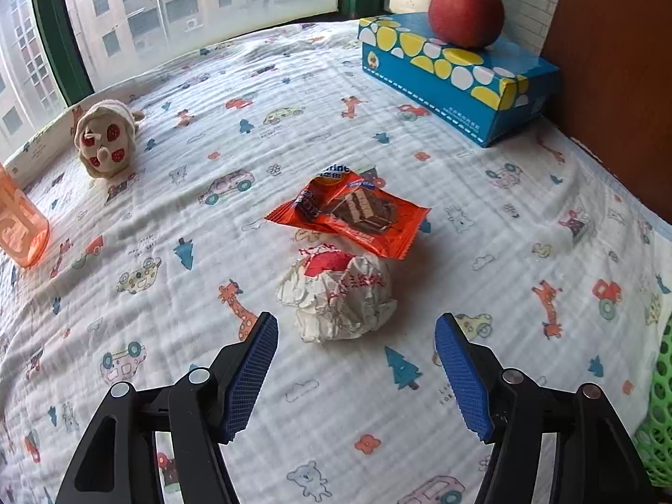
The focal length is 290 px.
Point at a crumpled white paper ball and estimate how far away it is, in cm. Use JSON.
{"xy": [338, 297], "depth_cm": 14.3}
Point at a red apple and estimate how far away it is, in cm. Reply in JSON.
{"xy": [467, 14], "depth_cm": 20.9}
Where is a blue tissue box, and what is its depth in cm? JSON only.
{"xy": [459, 74], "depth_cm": 24.2}
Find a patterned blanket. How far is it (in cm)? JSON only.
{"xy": [307, 411], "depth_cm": 15.1}
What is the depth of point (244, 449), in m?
0.134
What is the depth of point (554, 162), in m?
0.281
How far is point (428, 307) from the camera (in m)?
0.189
